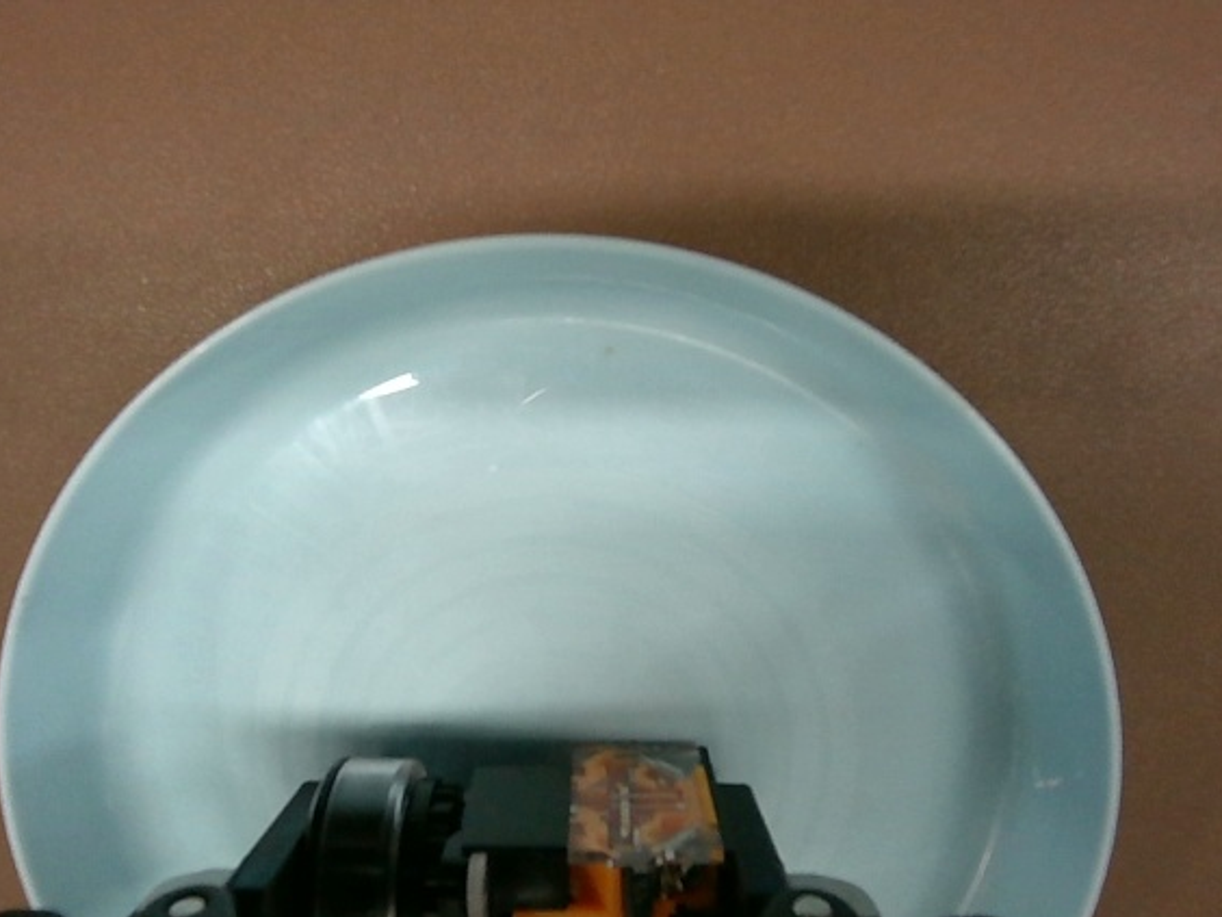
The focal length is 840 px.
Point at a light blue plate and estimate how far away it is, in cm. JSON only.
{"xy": [495, 497], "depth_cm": 14.2}
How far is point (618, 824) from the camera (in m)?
0.127
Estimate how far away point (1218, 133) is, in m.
0.131
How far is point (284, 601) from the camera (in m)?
0.147
